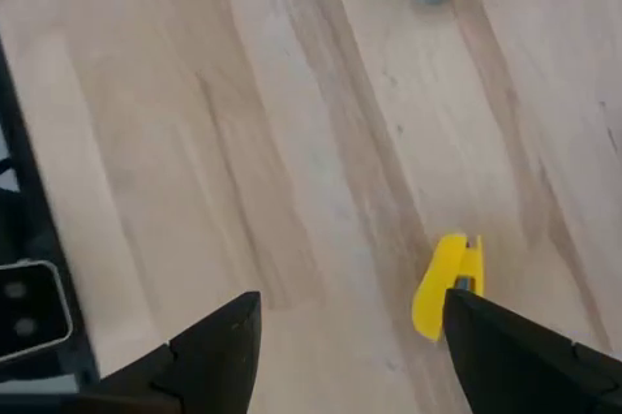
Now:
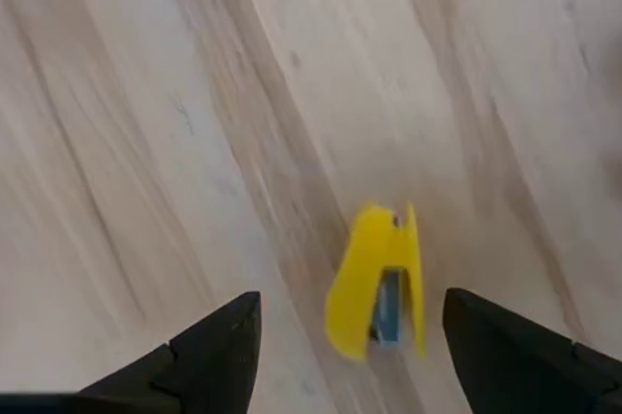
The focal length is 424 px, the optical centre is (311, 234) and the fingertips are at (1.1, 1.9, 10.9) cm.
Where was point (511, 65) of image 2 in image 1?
[557, 140]
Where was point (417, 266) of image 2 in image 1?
[481, 276]
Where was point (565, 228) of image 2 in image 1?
[594, 258]
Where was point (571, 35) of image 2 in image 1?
[602, 123]
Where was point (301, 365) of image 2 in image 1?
[386, 346]
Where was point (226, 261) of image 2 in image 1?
[336, 267]
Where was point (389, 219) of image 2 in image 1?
[463, 242]
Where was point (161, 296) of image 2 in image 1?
[285, 287]
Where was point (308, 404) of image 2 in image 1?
[390, 378]
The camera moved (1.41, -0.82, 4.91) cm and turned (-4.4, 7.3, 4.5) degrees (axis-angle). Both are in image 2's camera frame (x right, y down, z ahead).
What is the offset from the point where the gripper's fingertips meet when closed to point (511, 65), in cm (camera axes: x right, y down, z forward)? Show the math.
Same point in image 1: (557, 140)
Lens distortion: small
With the camera's turn undone = (557, 140) rotated by (4.4, -7.3, -4.5) degrees = (485, 96)
Parallax in y = 96 - 65 = 31 px
Pixels from centre = 96 - 234 = -138 px
Depth = (focal length * move down - pixels from centre * move ahead) / parallax = (424 * (-0.82) - (-138) * 4.91) / 31 = (-347.68 - (-677.58)) / 31 = 329.9 / 31 = 10.6 cm
Right of the camera = (x - centre x) * depth / focal length = (511 - 311) * 10.6 / 424 = 5.0 cm
Down from the camera = (y - centre y) * depth / focal length = (65 - 234) * 10.6 / 424 = -4.2 cm
From the fingertips = (right, down, depth) - fingertips = (5.0, -4.2, 10.6) - (1.1, 1.9, 10.9) = (3.9, -6.1, -0.3) cm
Would closing now pinch that exact spot? no
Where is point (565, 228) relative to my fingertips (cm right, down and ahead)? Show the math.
Same point in image 1: (594, 258)
Lens distortion: small
With the camera's turn undone = (594, 258) rotated by (4.4, -7.3, -4.5) degrees = (522, 206)
Parallax in x = 522 - 565 = -43 px
Pixels from centre = 522 - 311 = 211 px
Depth = (focal length * move right - pixels from centre * move ahead) / parallax = (424 * 1.41 - 211 * 4.91) / (-43) = (597.84 - 1036.01) / (-43) = -438.17 / (-43) = 10.2 cm
Right of the camera = (x - centre x) * depth / focal length = (565 - 311) * 10.2 / 424 = 6.1 cm
Down from the camera = (y - centre y) * depth / focal length = (228 - 234) * 10.2 / 424 = -0.1 cm
From the fingertips = (right, down, depth) - fingertips = (6.1, -0.1, 10.2) - (1.1, 1.9, 10.9) = (5.0, -2.0, -0.7) cm
Would closing now pinch that exact spot? no
